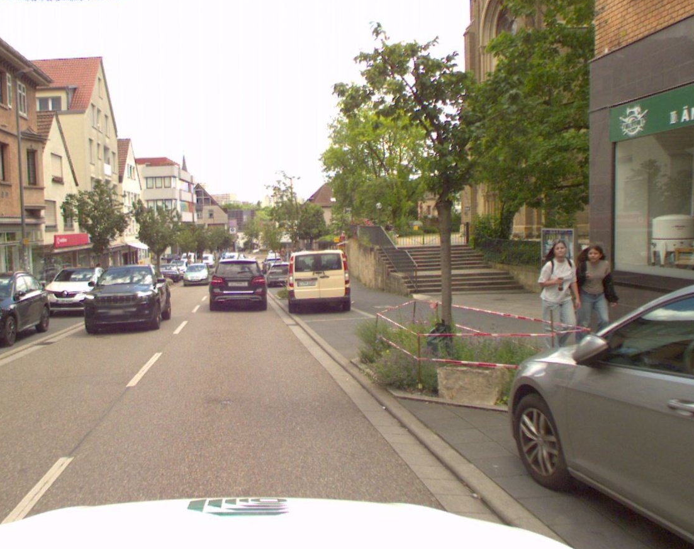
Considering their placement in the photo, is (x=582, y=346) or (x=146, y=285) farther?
(x=146, y=285)

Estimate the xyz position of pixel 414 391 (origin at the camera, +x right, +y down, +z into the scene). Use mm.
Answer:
(683, 1316, 7247)

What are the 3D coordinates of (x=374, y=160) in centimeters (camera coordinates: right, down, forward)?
(182, -969, 5393)

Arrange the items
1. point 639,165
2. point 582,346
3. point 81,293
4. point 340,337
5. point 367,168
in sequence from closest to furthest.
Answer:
point 582,346
point 639,165
point 340,337
point 81,293
point 367,168

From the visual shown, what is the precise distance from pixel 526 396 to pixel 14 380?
23.0 feet

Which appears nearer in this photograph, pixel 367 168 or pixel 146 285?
pixel 146 285

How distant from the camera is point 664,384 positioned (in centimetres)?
320

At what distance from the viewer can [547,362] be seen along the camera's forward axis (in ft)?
14.2

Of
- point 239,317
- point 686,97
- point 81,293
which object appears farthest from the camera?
point 81,293

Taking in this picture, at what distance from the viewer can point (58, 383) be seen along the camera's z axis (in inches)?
306

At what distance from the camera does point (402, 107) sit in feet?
26.3

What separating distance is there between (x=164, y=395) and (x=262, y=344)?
475cm

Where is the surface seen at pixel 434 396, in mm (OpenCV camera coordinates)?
(858, 1292, 6920)

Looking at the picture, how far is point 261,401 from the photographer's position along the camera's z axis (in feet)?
22.6

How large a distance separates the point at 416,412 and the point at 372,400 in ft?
2.28

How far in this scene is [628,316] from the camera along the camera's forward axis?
3.69 meters

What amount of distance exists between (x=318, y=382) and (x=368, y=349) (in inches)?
68.1

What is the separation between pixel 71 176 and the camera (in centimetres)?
3657

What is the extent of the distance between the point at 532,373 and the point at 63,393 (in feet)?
18.2

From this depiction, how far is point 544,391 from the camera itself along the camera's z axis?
13.9 ft

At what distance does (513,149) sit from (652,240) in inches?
388

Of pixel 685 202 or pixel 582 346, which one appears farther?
pixel 685 202

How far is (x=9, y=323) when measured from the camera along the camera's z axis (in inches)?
460
